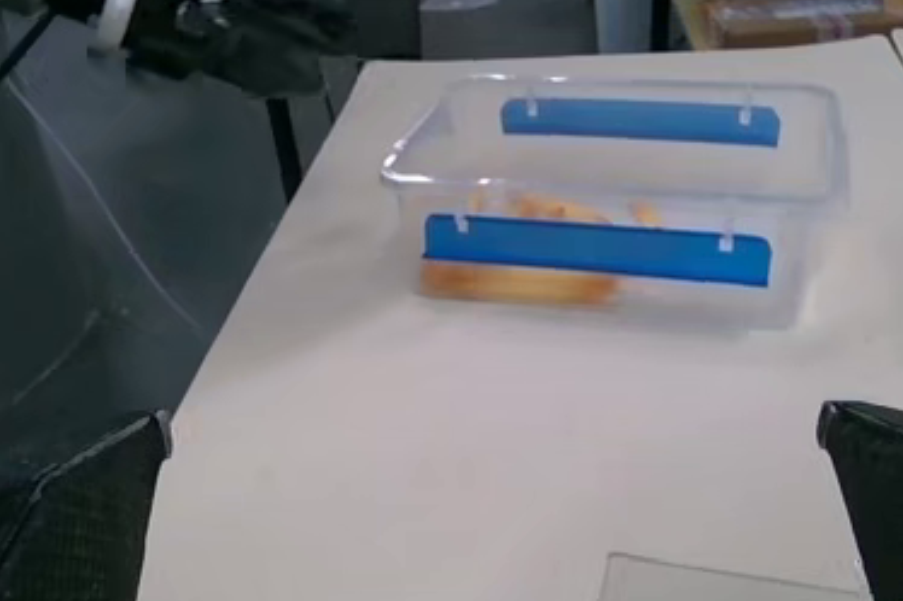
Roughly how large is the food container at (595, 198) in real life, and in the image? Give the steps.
Physical span: about 19.1 cm
Edges: (391, 189), (840, 209)
Span in the image = sqrt((840 - 391)^2 + (209 - 189)^2) = 449 px
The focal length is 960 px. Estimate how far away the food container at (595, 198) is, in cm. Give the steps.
Distance = focal length * physical span / span in the image = 960 * 19.1 / 449 = 40.8 cm
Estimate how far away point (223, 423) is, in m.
0.394
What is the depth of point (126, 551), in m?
0.087
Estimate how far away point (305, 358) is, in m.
0.428
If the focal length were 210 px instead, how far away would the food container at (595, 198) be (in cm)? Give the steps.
Distance = focal length * physical span / span in the image = 210 * 19.1 / 449 = 8.9 cm
